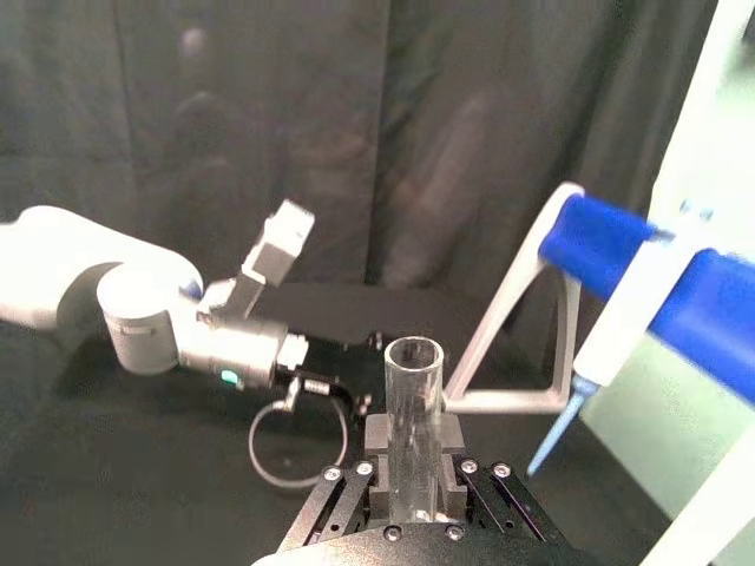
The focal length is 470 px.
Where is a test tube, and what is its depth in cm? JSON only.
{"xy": [413, 356], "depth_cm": 14.1}
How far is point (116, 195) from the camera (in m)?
0.723
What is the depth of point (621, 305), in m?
0.320
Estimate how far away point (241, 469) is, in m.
0.423
